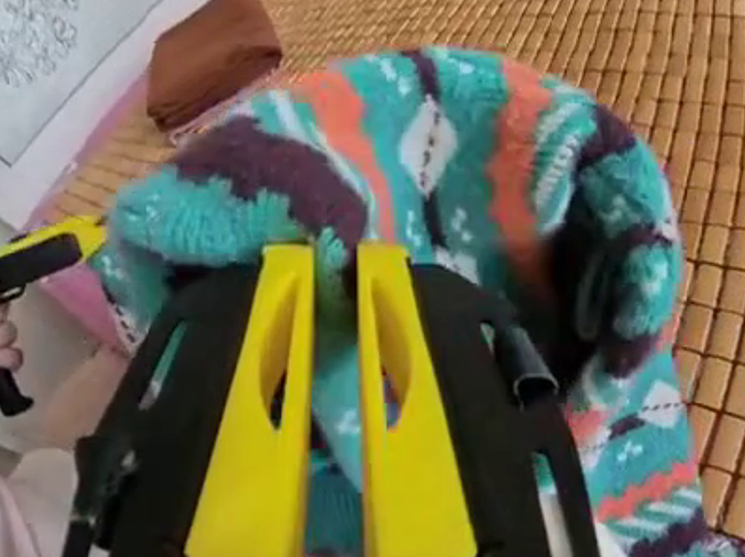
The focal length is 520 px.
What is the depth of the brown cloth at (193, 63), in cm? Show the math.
Physical size ≈ 25.9 cm
Opposite edges: (147, 95), (267, 15)
Size in the image = √((267 − 147)² + (95 − 15)²) = 144 px
Distance from the camera = focal length × physical size / size in the image = 520 × 25.9 / 144 = 93.5 cm
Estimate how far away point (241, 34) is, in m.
0.86
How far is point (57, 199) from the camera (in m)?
1.08
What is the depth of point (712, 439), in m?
0.29
